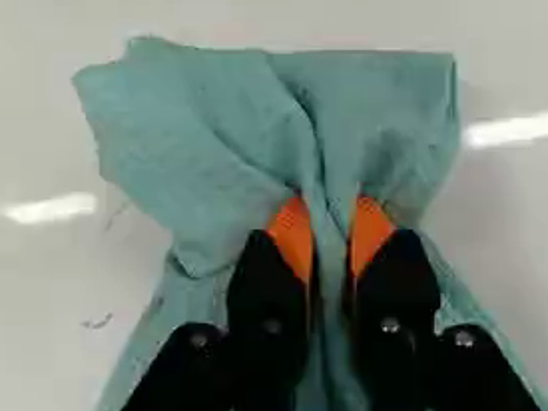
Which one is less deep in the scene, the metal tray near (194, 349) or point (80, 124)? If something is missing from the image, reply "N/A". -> N/A
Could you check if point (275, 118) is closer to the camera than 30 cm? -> Yes.
